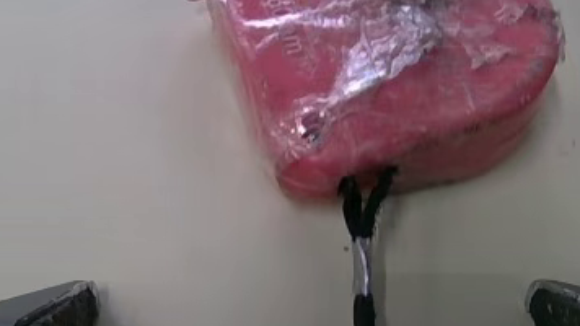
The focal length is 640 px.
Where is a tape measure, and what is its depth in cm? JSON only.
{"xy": [386, 25], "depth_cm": 10.6}
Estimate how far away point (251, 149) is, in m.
0.11
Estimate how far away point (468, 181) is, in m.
0.11
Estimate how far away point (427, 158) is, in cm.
10.4
